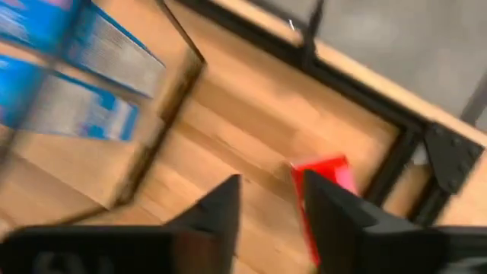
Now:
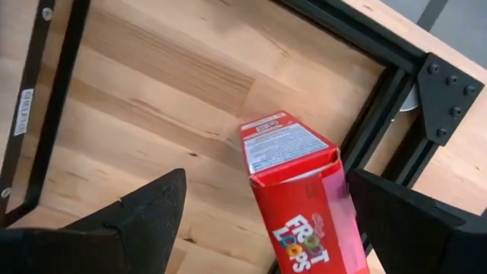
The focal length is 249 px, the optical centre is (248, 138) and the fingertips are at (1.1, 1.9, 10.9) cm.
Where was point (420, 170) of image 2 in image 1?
[438, 215]
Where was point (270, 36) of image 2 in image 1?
[313, 103]
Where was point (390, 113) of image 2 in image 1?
[405, 164]
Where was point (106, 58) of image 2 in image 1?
[203, 106]
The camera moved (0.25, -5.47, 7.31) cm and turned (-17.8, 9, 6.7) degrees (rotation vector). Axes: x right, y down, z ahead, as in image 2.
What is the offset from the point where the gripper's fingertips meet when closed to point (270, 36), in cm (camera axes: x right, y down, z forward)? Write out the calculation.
Same point in image 1: (313, 103)
Lens distortion: small
Corrected for the turn = (313, 103) rotated by (17.8, -9, -6.7) degrees = (267, 14)
Shift in y = 14 − 36 = -22 px
Pixels from centre = 14 − 138 = -124 px
Depth = (focal length × move down − pixels from centre × move ahead) ÷ shift = (249 × (-5.47) − (-124) × 7.31) ÷ (-22) = (-1362.03 − (-906.44)) ÷ (-22) = -455.59 ÷ (-22) = 20.7 cm
Right of the camera = (x − centre x) × depth ÷ focal length = (270 − 248) × 20.7 ÷ 249 = 1.8 cm
Down from the camera = (y − centre y) × depth ÷ focal length = (36 − 138) × 20.7 ÷ 249 = -8.5 cm
Offset = (right, down, depth) − fingertips = (1.8, -8.5, 20.7) − (1.1, 1.9, 10.9) = (0.7, -10.4, 9.8) cm
Would the fingertips close on that exact spot? no
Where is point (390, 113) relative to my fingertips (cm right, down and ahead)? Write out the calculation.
Same point in image 1: (405, 164)
Lens distortion: small
Corrected for the turn = (405, 164) rotated by (17.8, -9, -6.7) degrees = (355, 71)
Shift in y = 71 − 113 = -42 px
Pixels from centre = 71 − 138 = -67 px
Depth = (focal length × move down − pixels from centre × move ahead) ÷ shift = (249 × (-5.47) − (-67) × 7.31) ÷ (-42) = (-1362.03 − (-489.77)) ÷ (-42) = -872.26 ÷ (-42) = 20.8 cm
Right of the camera = (x − centre x) × depth ÷ focal length = (390 − 248) × 20.8 ÷ 249 = 11.9 cm
Down from the camera = (y − centre y) × depth ÷ focal length = (113 − 138) × 20.8 ÷ 249 = -2.1 cm
Offset = (right, down, depth) − fingertips = (11.9, -2.1, 20.8) − (1.1, 1.9, 10.9) = (10.8, -4.0, 9.9) cm
Would the fingertips close on that exact spot? no
